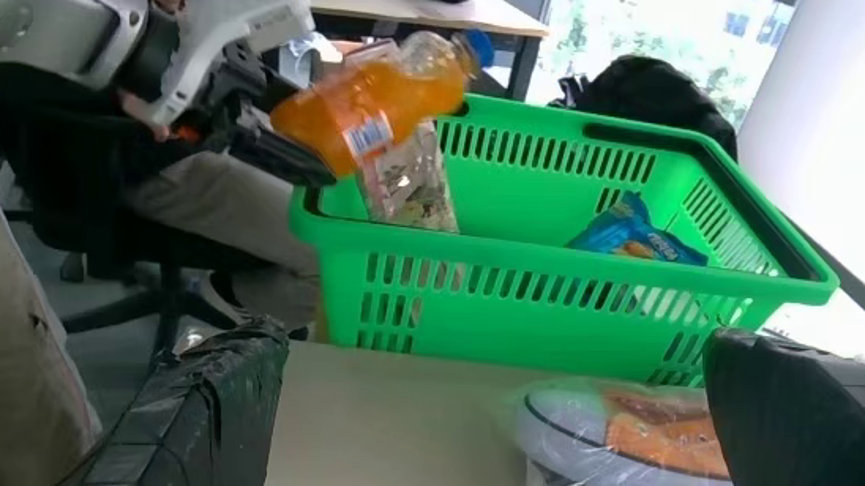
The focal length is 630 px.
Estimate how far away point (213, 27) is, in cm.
30.6
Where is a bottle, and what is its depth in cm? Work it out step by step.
Location: (359, 114)
Edges: (369, 63), (410, 136)
Size in pixels = √((410 − 369)² + (136 − 63)²) = 84 px
Real size ≈ 5.2 cm
Depth = focal length × real size ÷ size in pixels = 630 × 5.2 ÷ 84 = 39.0 cm
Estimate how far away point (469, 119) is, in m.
0.608
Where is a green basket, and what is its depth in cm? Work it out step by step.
Location: (494, 292)
Edges: (293, 207), (830, 271)
Size in pixels = √((830 − 293)² + (271 − 207)²) = 541 px
Real size ≈ 38.4 cm
Depth = focal length × real size ÷ size in pixels = 630 × 38.4 ÷ 541 = 44.7 cm
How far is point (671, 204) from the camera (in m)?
0.646
